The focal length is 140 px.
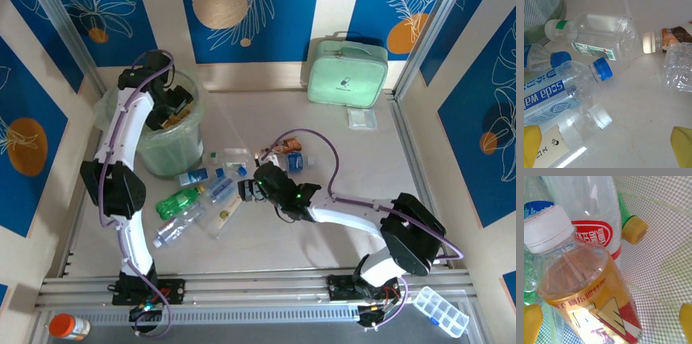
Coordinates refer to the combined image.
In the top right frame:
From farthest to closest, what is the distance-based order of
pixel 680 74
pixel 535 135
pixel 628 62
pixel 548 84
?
pixel 628 62, pixel 548 84, pixel 680 74, pixel 535 135

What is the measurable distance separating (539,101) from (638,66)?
155mm

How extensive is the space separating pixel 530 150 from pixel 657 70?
19.5 centimetres

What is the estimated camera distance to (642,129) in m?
0.191

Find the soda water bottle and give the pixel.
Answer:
(541, 98)

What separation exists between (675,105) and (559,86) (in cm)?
16.1

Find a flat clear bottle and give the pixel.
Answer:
(598, 116)

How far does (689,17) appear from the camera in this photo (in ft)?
0.801

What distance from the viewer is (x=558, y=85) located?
17.5 centimetres

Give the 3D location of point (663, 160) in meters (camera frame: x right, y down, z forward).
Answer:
(0.070, 0.096, 0.173)

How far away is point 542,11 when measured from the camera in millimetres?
239

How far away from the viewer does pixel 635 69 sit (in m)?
0.226

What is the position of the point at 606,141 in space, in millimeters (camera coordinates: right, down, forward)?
(-2, 81, 193)

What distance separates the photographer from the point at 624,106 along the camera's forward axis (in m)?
0.207

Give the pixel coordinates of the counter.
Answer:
[643,105]

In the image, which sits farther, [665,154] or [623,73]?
[623,73]

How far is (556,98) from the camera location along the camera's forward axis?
171 mm

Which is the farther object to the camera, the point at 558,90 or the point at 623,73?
the point at 623,73

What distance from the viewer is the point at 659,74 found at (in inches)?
8.49

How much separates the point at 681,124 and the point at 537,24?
284mm
